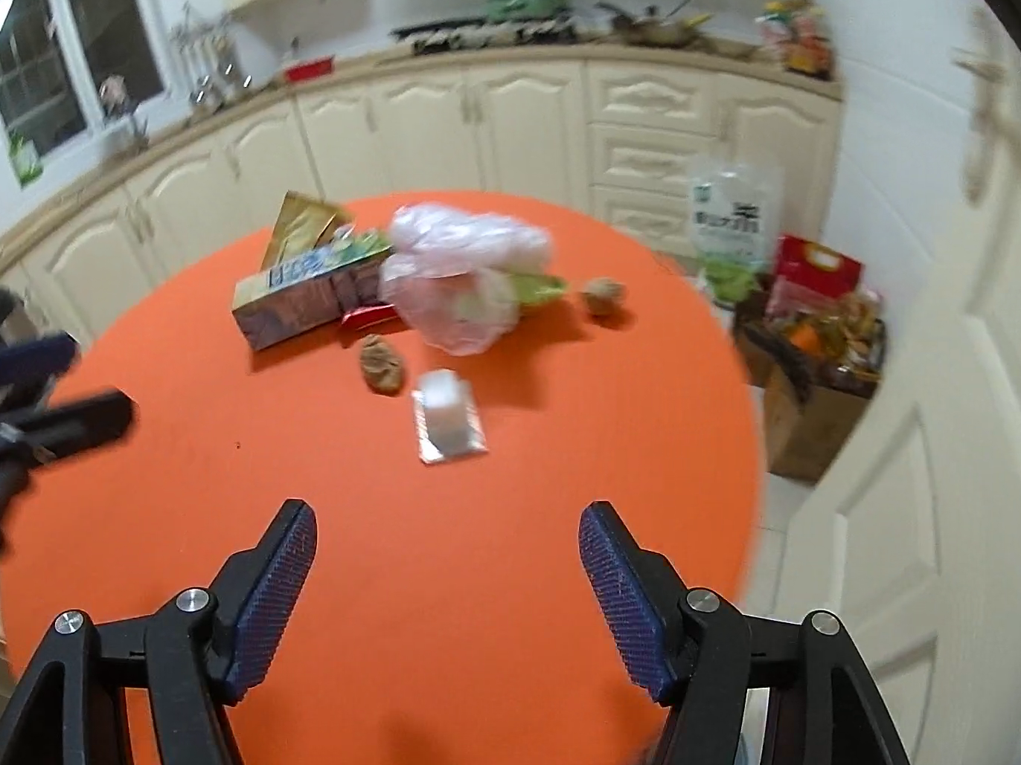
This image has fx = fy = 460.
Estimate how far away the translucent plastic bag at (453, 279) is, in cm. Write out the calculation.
True size ≈ 6.9 cm
Edges: (383, 264), (516, 294)
Apparent size = sqrt((516 - 383)^2 + (294 - 264)^2) = 136 px
Depth = focal length * true size / apparent size = 460 * 6.9 / 136 = 23.3 cm
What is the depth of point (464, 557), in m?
0.174
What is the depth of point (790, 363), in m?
0.745
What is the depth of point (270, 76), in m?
1.962
